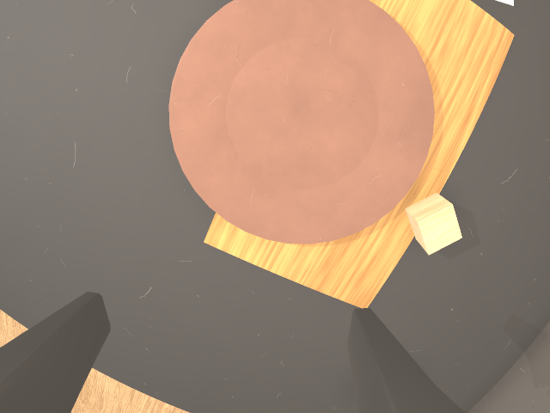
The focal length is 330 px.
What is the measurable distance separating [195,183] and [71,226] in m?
0.19

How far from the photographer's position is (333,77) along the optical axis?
11.98 inches

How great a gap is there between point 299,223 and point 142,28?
0.874 ft

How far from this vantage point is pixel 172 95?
1.000ft

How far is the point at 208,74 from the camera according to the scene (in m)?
0.30

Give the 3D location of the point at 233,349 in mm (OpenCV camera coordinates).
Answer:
(-57, 193, 421)

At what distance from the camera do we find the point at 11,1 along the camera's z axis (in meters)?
0.28

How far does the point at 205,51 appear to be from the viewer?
29.3cm

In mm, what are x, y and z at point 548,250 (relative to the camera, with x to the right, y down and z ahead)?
(384, 62, 357)

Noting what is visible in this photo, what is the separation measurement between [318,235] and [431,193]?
135 millimetres

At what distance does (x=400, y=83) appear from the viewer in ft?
0.97

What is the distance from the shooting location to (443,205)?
0.31 m

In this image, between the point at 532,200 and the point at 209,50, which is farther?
the point at 532,200

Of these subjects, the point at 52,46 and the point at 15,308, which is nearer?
the point at 52,46

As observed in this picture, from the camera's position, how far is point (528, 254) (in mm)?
360

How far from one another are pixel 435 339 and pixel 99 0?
1.974 feet

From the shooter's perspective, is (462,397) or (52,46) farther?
(462,397)

